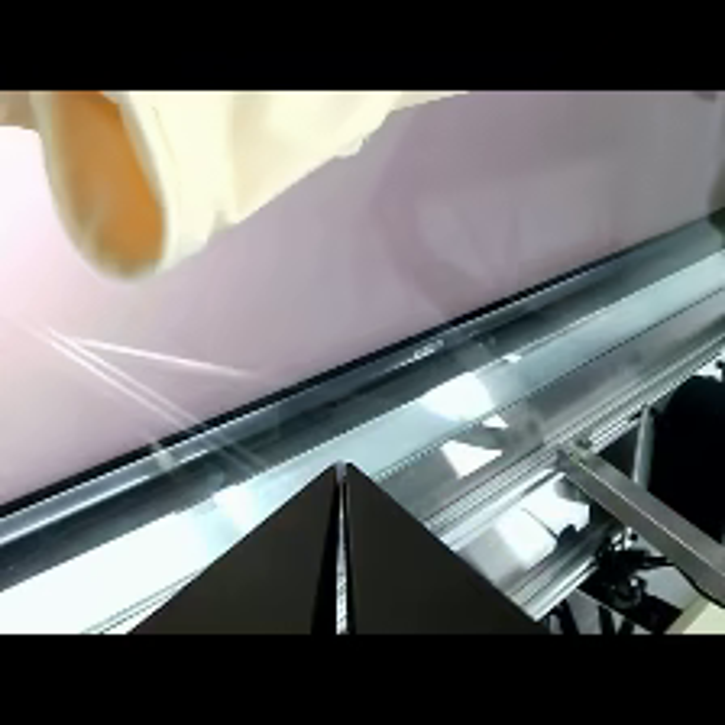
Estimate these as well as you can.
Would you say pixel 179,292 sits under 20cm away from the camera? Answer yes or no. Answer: No
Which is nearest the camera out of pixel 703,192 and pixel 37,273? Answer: Pixel 37,273
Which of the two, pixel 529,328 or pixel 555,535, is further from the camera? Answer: Pixel 555,535
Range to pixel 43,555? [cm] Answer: 32.2cm
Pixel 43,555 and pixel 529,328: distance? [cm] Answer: 34.3cm
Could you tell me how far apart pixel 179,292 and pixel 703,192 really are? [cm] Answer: 52.7cm
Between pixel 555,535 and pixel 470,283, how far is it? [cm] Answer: 26.5cm
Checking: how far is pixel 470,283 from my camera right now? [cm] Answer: 48.4cm
